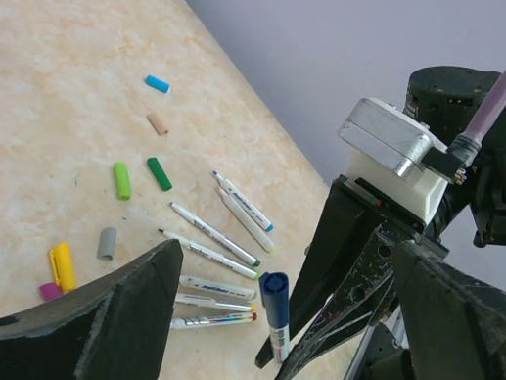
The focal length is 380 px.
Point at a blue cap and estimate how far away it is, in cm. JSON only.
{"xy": [273, 283], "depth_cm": 17.0}
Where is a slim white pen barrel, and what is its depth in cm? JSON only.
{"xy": [229, 201], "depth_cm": 50.0}
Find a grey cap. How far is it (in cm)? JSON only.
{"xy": [108, 235], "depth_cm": 35.6}
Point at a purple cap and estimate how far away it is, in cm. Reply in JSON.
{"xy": [51, 288], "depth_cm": 29.6}
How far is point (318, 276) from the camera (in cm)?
23.6
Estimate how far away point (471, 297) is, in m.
0.089
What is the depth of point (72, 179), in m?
0.371
